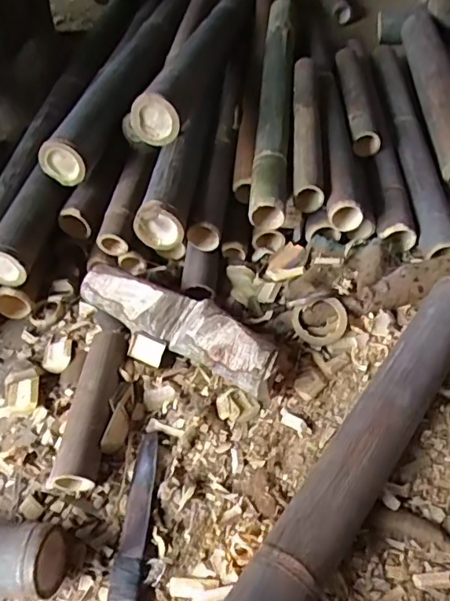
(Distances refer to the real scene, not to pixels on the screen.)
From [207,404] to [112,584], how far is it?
0.783 feet

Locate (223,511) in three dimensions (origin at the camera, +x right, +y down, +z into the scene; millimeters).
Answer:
(-2, 247, 608)

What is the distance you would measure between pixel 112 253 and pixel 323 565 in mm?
564

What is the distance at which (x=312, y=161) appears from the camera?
82.4cm

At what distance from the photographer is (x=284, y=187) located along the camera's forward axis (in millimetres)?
831

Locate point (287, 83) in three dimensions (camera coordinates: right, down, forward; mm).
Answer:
(112, -382, 963)

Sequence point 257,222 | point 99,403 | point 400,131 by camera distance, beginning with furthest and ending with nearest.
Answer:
point 400,131 → point 257,222 → point 99,403

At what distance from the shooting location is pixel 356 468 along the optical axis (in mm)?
551

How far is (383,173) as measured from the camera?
92.4 cm

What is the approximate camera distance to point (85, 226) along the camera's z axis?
0.870 m

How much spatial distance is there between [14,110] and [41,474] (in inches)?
35.13

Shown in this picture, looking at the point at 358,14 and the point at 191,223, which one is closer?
the point at 191,223

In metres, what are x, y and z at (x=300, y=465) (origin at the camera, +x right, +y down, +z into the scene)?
(0.092, 0.202, 0.637)

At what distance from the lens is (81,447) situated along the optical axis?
64.2cm

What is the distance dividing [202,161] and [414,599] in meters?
0.704

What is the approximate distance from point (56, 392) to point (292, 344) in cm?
33.9

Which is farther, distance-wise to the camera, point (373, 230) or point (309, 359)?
point (373, 230)

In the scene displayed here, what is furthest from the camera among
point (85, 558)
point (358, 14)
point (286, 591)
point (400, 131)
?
point (358, 14)

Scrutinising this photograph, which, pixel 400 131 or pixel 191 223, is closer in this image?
pixel 191 223

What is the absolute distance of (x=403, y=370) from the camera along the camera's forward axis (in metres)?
0.626

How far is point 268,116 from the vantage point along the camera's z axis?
35.22 inches

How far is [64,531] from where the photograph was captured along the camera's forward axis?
1.941ft

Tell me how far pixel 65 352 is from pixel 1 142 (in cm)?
66.4
